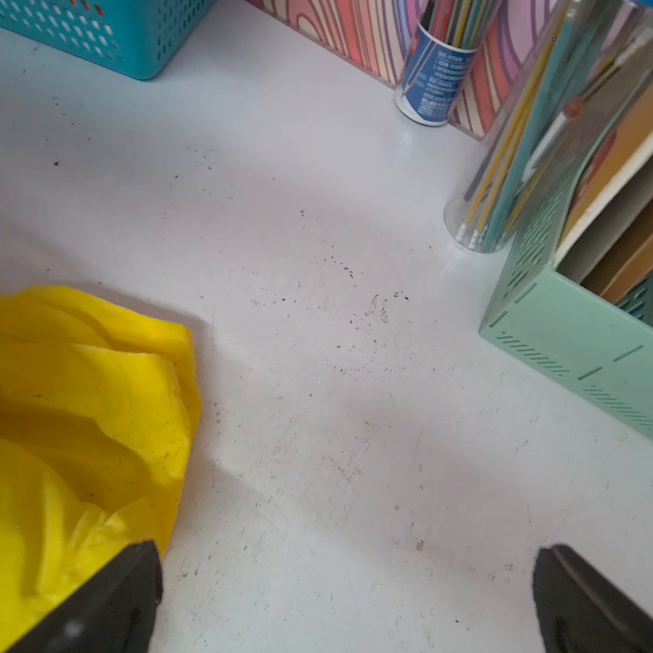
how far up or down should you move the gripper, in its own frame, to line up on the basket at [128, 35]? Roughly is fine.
161 millimetres up.
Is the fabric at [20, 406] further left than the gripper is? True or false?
True.
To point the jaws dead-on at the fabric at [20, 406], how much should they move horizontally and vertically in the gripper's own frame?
189 millimetres left, then 35 millimetres down.
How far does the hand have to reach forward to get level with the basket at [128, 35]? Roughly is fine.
336 millimetres.
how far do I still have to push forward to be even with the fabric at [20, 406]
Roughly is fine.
114 millimetres.
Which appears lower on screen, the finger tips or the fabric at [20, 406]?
The finger tips.
